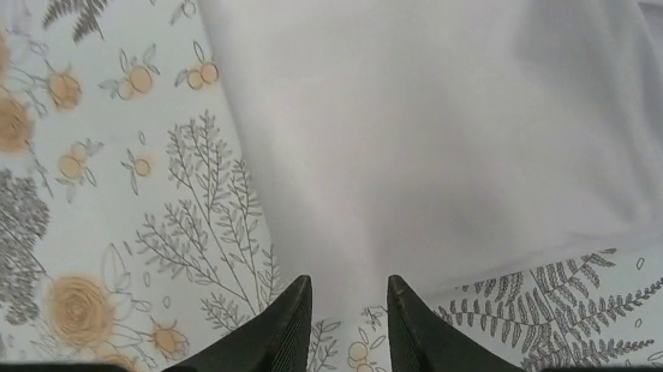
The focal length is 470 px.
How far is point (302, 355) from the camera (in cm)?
12.2
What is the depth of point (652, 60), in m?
0.186
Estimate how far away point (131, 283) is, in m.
0.243
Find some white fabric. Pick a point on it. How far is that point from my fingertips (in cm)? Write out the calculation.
Where the fingertips would meet: pixel (347, 285), depth ≈ 14.9 cm
White fabric: pixel (454, 117), depth ≈ 20.4 cm
Forward = object depth - fingertip depth = 20.4 - 14.9 = 5.5 cm
Right of the fingertips ≈ 4.6 cm
Down from the fingertips ≈ -6.6 cm
Distance = √(forward² + right² + down²) = √(5.5² + 4.6² + (-6.6)²) = 9.7 cm
